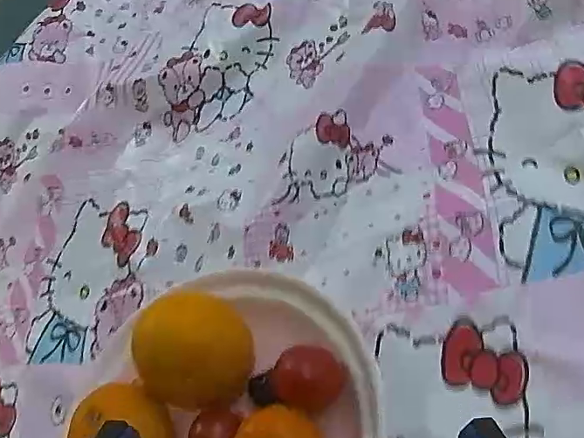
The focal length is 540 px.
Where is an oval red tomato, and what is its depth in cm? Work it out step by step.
Position in the image: (308, 376)
Opposite edges: (279, 358), (337, 397)
Apparent span = √((337 - 279)² + (397 - 358)²) = 70 px
True span ≈ 3.1 cm
Distance = focal length × true span / apparent span = 540 × 3.1 / 70 = 23.9 cm
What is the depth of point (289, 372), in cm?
24.0
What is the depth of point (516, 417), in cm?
20.2
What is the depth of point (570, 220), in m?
0.228
